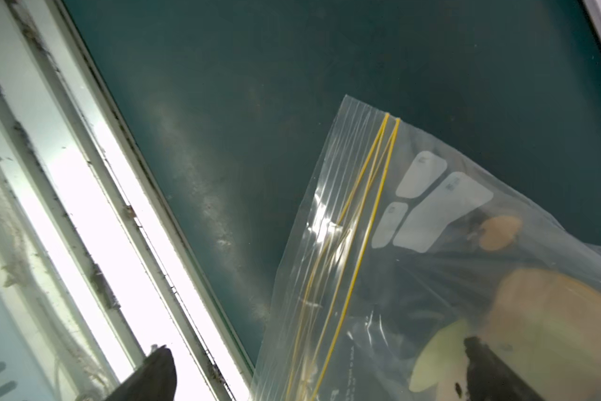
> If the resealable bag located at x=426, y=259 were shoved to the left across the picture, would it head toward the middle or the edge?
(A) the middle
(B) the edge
A
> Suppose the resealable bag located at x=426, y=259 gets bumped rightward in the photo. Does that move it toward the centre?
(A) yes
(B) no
B
